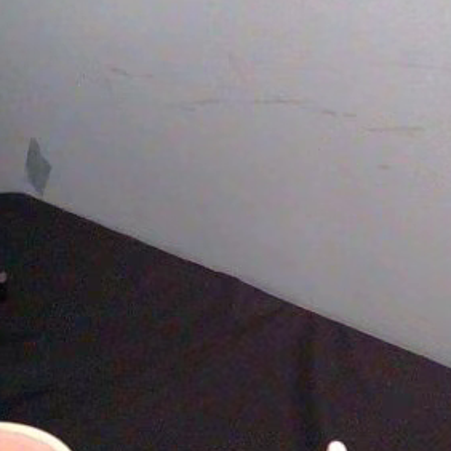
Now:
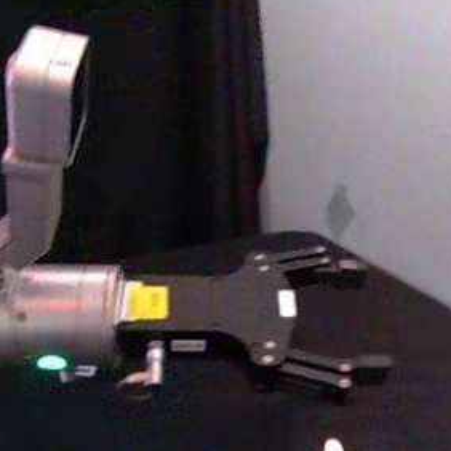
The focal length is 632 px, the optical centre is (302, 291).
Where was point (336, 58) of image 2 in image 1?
[0, 11]
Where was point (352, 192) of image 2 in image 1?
[44, 146]
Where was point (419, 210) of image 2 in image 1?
[101, 154]
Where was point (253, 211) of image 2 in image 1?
out of view
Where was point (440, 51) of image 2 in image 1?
out of view
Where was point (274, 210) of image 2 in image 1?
out of view
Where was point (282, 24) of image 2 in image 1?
out of view
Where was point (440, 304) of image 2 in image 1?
[133, 239]
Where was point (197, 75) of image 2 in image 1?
out of view
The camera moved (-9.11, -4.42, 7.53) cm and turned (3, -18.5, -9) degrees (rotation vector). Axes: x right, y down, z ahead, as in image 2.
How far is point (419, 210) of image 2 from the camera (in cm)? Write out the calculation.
Same point in image 1: (101, 154)
Lens distortion: small
Without the rotation = (101, 154) rotated by (-3, 18.5, 9) degrees = (331, 181)
Shift in x = 331 - 419 = -88 px
Pixels from centre = 331 - 302 = 29 px
Depth = (focal length * move right - pixels from centre * move ahead) / shift = (632 * (-9.11) - 29 * 7.53) / (-88) = (-5757.52 - 218.37) / (-88) = -5975.89 / (-88) = 67.9 cm
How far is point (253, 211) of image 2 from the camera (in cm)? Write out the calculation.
Same point in image 1: out of view, so can't triangulate
Estimated depth ~ 100.1 cm
